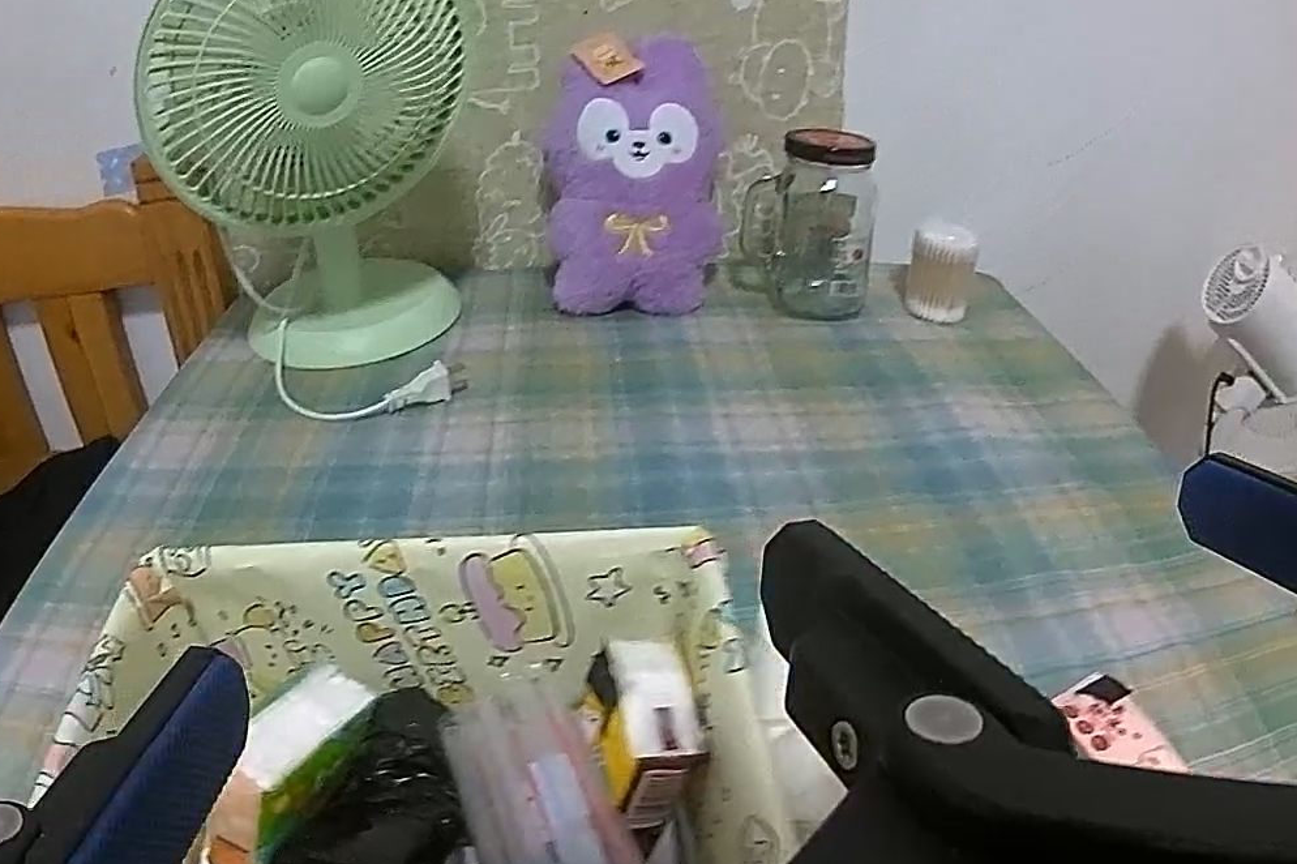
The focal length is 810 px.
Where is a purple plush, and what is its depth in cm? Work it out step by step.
Location: (634, 229)
Opposite edges: (551, 178), (712, 174)
Size in pixels = √((712 - 551)² + (178 - 174)²) = 161 px
Real size ≈ 12.3 cm
Depth = focal length · real size / size in pixels = 810 · 12.3 / 161 = 61.9 cm
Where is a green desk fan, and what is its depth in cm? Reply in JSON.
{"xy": [302, 58], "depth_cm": 41.1}
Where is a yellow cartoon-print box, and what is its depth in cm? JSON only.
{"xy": [446, 617], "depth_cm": 26.2}
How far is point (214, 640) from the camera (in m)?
0.264
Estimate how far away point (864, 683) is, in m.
0.071
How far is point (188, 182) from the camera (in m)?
0.436
